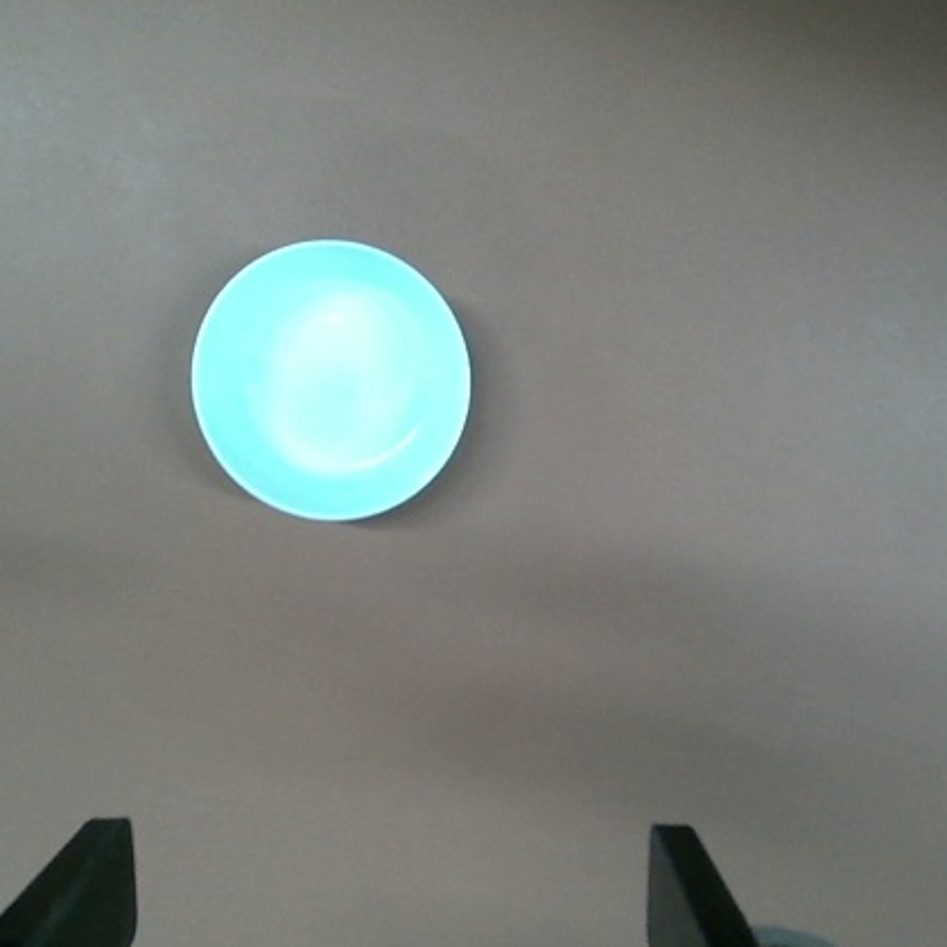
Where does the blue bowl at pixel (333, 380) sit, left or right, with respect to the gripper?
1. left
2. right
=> 1
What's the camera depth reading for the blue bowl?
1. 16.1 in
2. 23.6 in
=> 1
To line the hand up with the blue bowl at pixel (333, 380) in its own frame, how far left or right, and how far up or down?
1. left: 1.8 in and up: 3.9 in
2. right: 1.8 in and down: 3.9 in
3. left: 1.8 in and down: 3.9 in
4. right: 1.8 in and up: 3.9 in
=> 1
